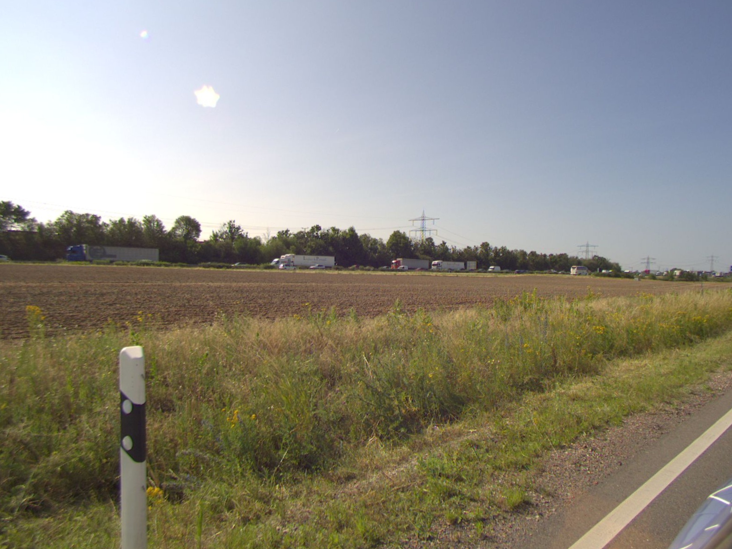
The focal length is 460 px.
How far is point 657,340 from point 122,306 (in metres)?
12.9

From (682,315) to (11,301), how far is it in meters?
18.0

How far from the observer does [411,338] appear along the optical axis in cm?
733

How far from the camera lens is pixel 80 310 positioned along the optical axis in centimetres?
1056

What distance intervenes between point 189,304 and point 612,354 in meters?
10.0

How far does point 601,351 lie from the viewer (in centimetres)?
932

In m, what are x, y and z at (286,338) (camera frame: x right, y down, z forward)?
(-1.10, 0.84, 6.33)

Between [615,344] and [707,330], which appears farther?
[707,330]

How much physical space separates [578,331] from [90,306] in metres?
11.1

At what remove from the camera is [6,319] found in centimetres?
879

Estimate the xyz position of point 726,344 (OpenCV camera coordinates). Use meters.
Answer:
(8.06, 1.51, 10.59)

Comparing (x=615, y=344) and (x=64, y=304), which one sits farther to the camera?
(x=64, y=304)

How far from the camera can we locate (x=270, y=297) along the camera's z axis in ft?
51.1

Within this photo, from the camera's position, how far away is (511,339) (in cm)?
790

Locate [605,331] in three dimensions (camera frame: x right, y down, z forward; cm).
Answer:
(472, 107, 927)

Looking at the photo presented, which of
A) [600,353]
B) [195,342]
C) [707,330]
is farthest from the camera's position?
[707,330]

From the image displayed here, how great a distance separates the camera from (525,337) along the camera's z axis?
8.05 metres

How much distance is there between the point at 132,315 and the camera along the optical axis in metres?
10.1

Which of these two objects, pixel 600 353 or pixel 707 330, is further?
pixel 707 330

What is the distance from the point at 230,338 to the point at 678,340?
10803 millimetres

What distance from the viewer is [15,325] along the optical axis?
8.23 metres

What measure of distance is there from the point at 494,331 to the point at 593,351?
1916 millimetres

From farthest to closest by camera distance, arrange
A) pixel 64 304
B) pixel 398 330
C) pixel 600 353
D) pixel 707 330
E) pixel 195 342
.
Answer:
pixel 707 330, pixel 64 304, pixel 600 353, pixel 398 330, pixel 195 342
